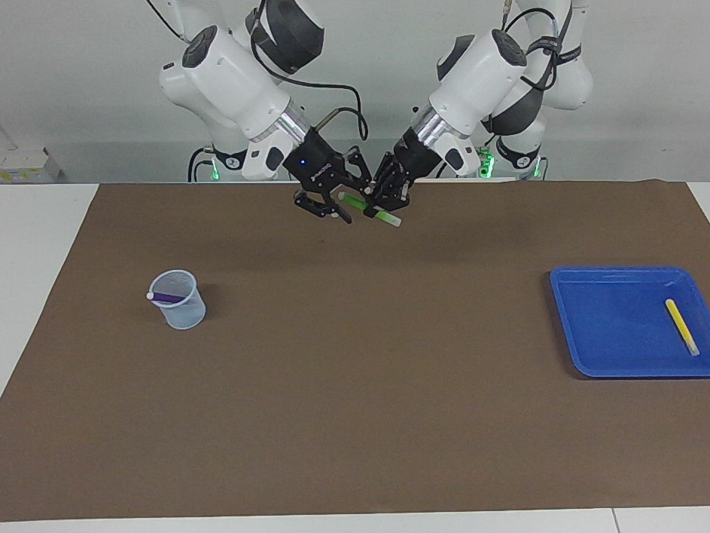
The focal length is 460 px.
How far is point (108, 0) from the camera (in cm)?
143.1
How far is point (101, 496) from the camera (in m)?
0.791
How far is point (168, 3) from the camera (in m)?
0.970
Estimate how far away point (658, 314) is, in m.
1.018
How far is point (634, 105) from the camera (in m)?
1.830
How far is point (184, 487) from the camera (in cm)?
80.4
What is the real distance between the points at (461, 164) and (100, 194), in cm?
99.1
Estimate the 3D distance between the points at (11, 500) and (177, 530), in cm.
29.4
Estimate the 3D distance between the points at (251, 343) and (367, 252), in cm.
33.9
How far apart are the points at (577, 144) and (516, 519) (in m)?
1.648
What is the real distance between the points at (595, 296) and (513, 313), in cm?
19.5
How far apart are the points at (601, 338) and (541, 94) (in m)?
0.522
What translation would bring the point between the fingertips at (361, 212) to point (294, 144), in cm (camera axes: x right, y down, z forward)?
-9.0, -7.9, -14.6
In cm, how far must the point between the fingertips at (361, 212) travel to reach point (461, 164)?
20.2
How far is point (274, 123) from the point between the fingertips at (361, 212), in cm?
22.9
